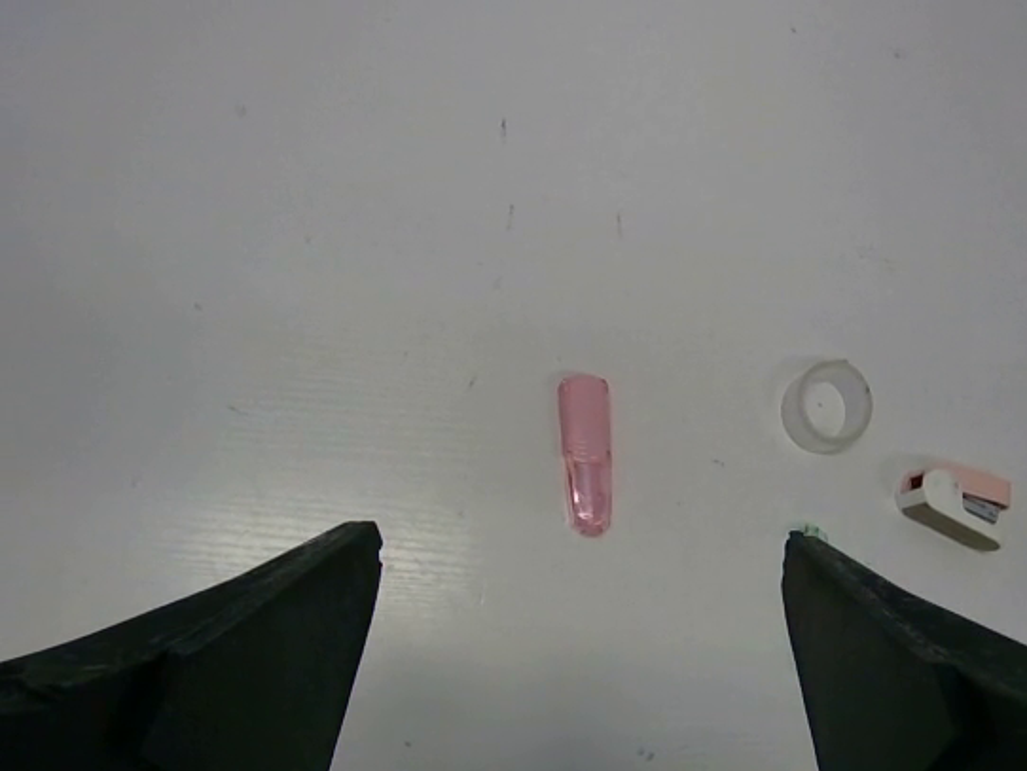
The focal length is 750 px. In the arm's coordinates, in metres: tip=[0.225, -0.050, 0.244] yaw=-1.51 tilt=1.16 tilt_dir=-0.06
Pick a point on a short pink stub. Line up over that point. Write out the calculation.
Short pink stub: at (582, 393)
Going straight down, the gripper lands at: (473, 612)
Offset right in the picture ≈ 0.051 m
Offset up in the picture ≈ 0.116 m
Picture right, in the arm's axes = (cos(yaw), sin(yaw)) = (cos(-1.51), sin(-1.51)) = (0.061, -0.998)
Picture up, in the arm's axes = (-sin(yaw), cos(yaw)) = (0.998, 0.061)
Move = offset right * picture right + offset up * picture up = 0.051 * (0.061, -0.998) + 0.116 * (0.998, 0.061) = (0.119, -0.044) m
New position = tip + move = (0.225, -0.050) + (0.119, -0.044) = (0.344, -0.094) m
Distance to move = sqrt(0.119^2 + (-0.044)^2) = 0.127 m
Lined up before the move (within 0.02 m)? 0.127 >= 0.02, so no
